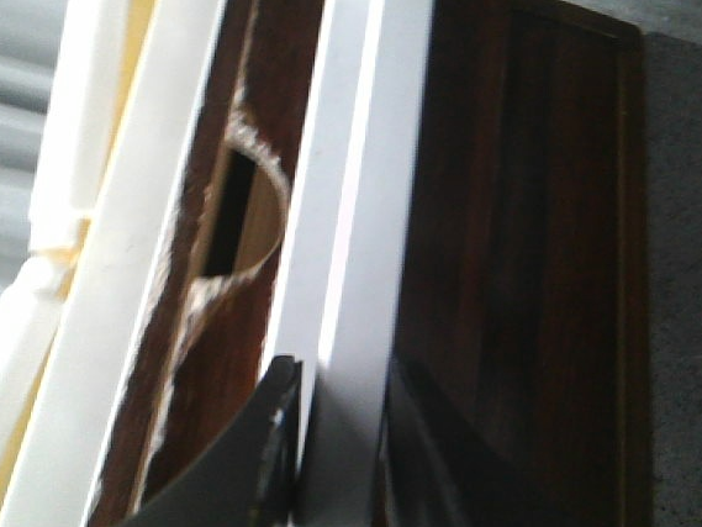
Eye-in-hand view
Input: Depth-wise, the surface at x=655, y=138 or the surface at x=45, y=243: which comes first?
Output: It looks like the surface at x=45, y=243 is nearer.
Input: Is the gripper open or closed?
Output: It is at least partly open, with its black fingers on either side of the pale bar.
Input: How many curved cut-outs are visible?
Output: There is one curved cut-out.
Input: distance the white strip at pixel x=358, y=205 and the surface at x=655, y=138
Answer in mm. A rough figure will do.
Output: I get 238 mm.
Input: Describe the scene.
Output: A long pale grey bar or panel edge runs diagonally through the middle of a tilted close-up view. Dark brown, wood-like surfaces lie on both sides, with a curved cut-out to the left. More white and cream pieces are at the far left, and a grey surface is at the right.
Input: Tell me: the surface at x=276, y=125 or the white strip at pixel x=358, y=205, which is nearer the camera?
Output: The white strip at pixel x=358, y=205 is the nearer one.
